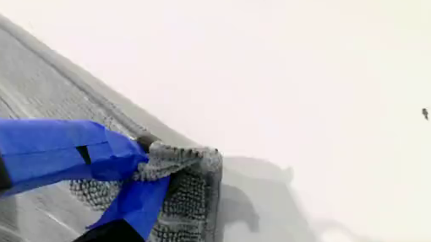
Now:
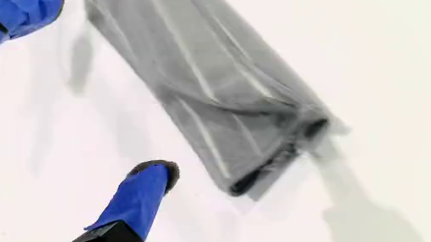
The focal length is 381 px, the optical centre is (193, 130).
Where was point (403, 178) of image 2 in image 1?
out of view
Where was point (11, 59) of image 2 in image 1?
out of view
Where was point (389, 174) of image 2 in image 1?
out of view
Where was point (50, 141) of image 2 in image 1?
out of view
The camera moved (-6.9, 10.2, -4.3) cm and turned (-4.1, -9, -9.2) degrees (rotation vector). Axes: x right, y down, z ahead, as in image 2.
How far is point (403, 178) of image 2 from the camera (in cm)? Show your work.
Same point in image 1: out of view, so can't triangulate
Estimated depth ≈ 20.0 cm
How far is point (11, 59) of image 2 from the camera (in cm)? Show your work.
Same point in image 1: out of view, so can't triangulate
Estimated depth ≈ 51.2 cm
